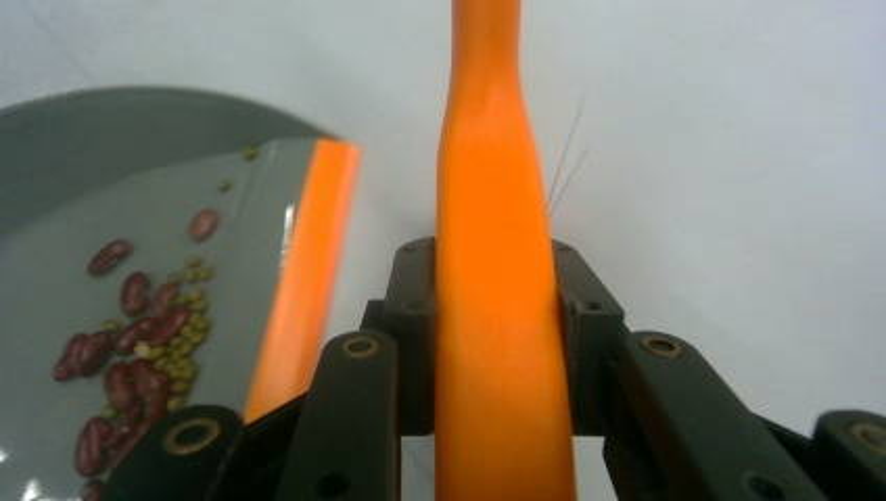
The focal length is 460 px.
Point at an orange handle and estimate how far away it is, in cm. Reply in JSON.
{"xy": [502, 399], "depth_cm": 7.5}
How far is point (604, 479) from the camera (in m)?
0.127
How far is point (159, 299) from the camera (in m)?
0.154
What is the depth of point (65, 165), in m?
0.165
